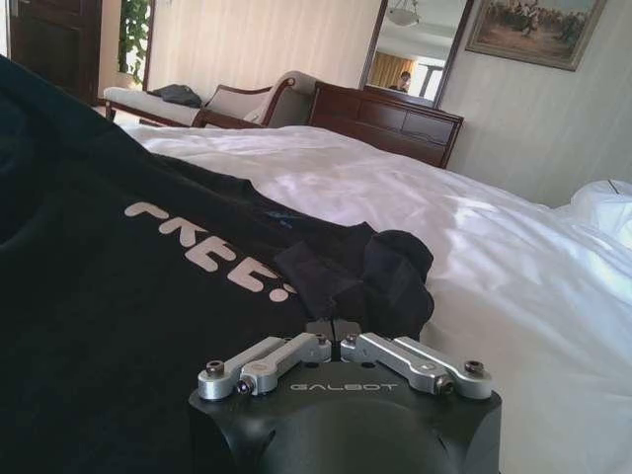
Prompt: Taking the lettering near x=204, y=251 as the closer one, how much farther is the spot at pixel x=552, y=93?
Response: 258.0 centimetres

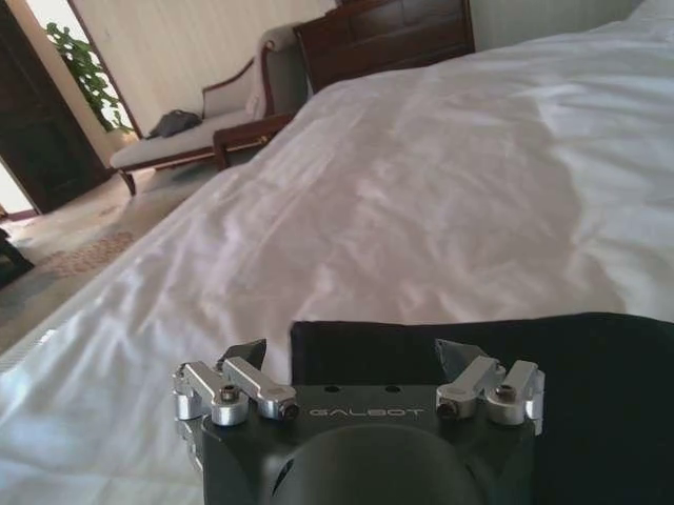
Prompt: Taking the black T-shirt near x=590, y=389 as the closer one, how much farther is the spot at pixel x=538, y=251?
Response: 16.9 centimetres

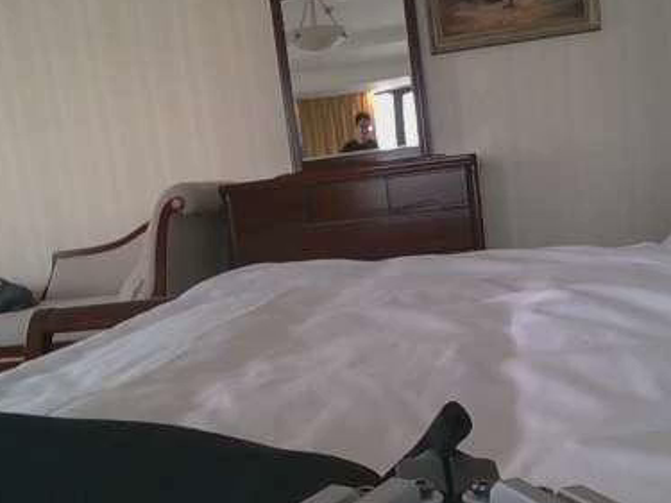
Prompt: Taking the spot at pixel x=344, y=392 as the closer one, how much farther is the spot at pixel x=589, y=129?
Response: 272.3 centimetres

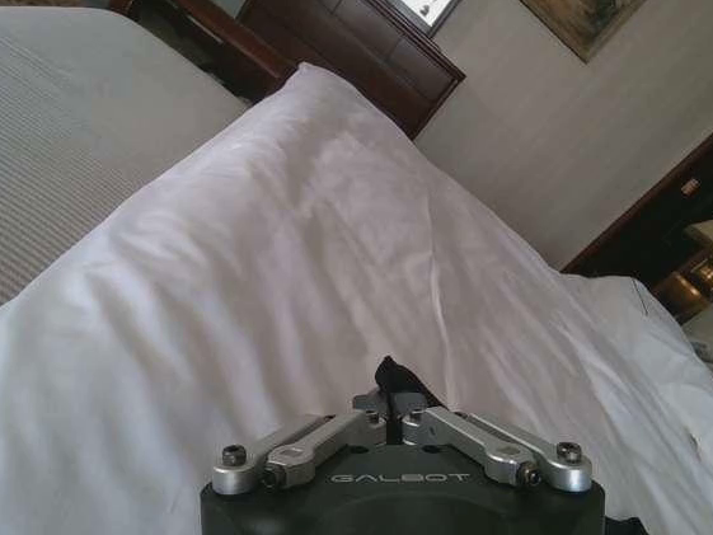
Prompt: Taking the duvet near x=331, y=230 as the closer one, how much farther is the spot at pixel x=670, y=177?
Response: 269.3 centimetres

